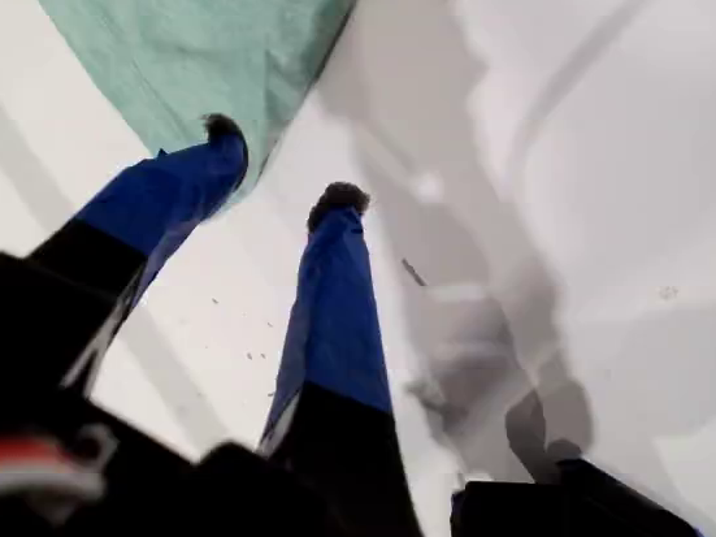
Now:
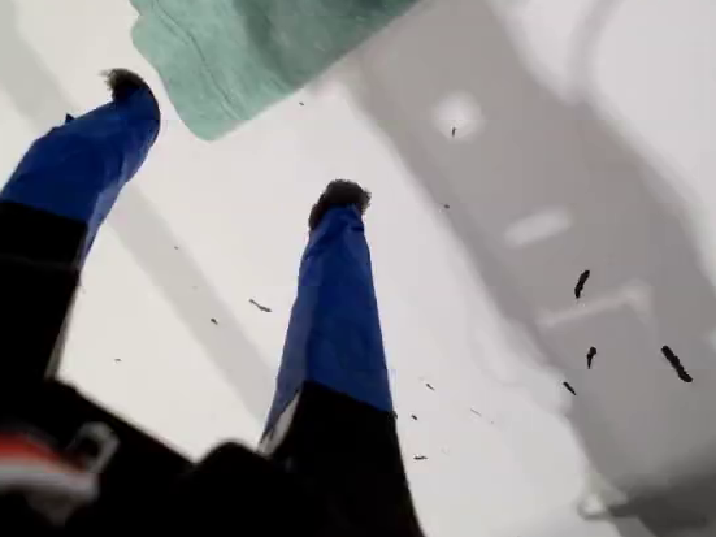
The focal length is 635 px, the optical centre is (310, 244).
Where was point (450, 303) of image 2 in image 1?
[273, 238]
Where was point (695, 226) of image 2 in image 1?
[407, 153]
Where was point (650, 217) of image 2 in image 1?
[381, 150]
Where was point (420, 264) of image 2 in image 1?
[250, 208]
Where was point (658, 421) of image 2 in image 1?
[420, 317]
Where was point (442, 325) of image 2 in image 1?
[270, 258]
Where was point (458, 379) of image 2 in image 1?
[287, 305]
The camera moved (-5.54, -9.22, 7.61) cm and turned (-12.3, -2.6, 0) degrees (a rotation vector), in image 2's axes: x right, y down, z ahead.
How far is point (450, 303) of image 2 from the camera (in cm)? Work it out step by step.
Match in image 1: (273, 238)
Lens distortion: small
Corrected for the turn = (273, 238) rotated by (12.3, 2.6, 0) degrees = (301, 99)
Shift in y = 99 - 303 = -204 px
Pixels from centre = 99 - 244 = -145 px
Depth = (focal length * move down - pixels from centre * move ahead) / shift = (635 * (-9.22) - (-145) * 7.61) / (-204) = (-5854.7 - (-1103.45)) / (-204) = -4751.25 / (-204) = 23.3 cm
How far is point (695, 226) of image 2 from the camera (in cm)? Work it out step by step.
Match in image 1: (407, 153)
Lens distortion: small
Corrected for the turn = (407, 153) rotated by (12.3, 2.6, 0) degrees = (443, 6)
Shift in x = 443 - 695 = -252 px
Pixels from centre = 443 - 310 = 133 px
Depth = (focal length * move right - pixels from centre * move ahead) / shift = (635 * (-5.54) - 133 * 7.61) / (-252) = (-3517.9 - 1012.13) / (-252) = -4530.03 / (-252) = 18.0 cm
